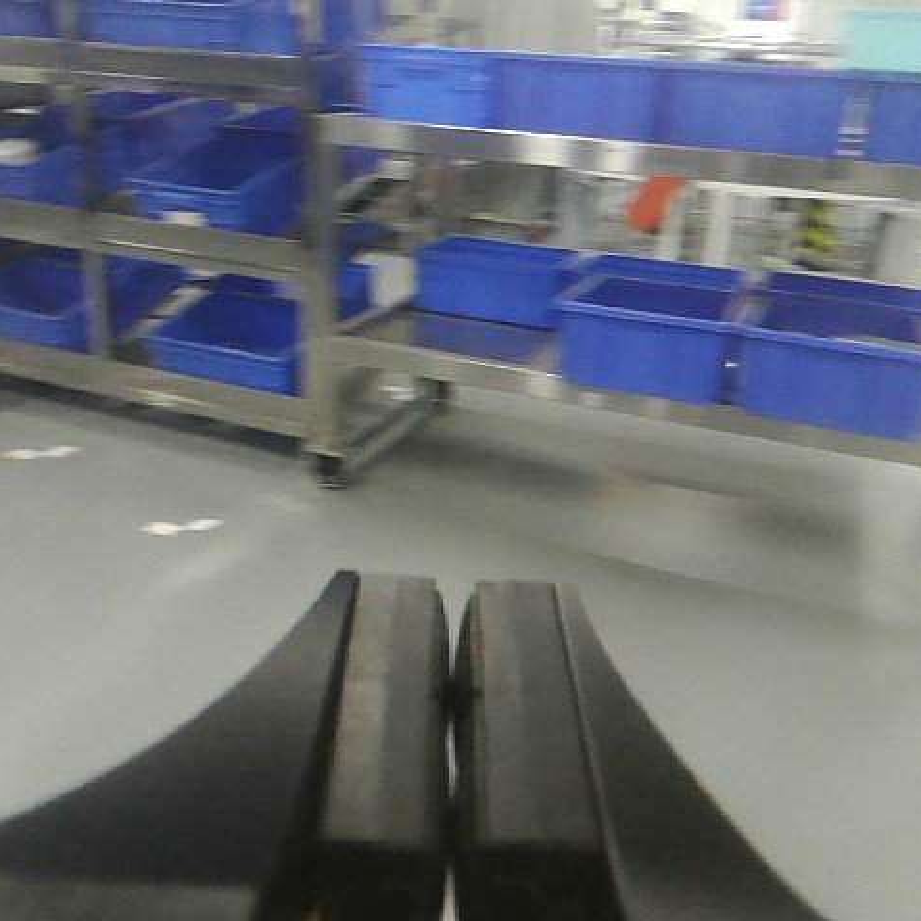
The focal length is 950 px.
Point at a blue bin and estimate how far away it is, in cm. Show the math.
Position in the image: (636, 336)
Edges: (563, 336), (732, 343)
Size in pixels = √((732 − 563)² + (343 − 336)²) = 169 px
Real size ≈ 34.2 cm
Depth = focal length × real size / size in pixels = 950 × 34.2 / 169 = 192.2 cm
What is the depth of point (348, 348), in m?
2.233
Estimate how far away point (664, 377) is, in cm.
196.1
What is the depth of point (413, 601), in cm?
10.9
